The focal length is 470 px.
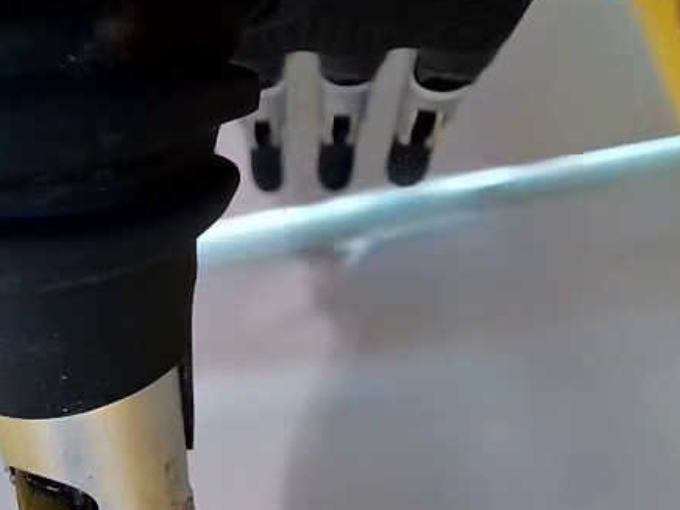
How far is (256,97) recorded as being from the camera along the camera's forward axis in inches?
2.83

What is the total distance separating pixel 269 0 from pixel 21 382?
62 mm

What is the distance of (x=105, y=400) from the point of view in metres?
0.066

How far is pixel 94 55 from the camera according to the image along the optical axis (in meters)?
0.047

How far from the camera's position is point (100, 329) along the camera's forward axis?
60 millimetres

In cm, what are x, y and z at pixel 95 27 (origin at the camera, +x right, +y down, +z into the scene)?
(-2.5, -2.4, 4.6)

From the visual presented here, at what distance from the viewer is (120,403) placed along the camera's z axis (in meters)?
0.068

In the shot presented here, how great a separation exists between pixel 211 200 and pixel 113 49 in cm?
2.4

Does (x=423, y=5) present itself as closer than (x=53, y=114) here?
No

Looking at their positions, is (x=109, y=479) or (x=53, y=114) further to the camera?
(x=109, y=479)

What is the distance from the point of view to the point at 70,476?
0.220 feet

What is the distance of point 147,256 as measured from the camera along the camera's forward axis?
5.9 centimetres

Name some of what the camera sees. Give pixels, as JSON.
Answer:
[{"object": "pale rail", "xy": [487, 191]}]

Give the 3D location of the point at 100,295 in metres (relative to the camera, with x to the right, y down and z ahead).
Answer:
(-0.031, 0.005, 0.058)

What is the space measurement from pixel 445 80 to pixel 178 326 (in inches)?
4.92

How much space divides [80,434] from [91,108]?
0.048 m

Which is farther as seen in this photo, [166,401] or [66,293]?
[166,401]

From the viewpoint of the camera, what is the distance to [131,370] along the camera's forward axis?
0.221 ft
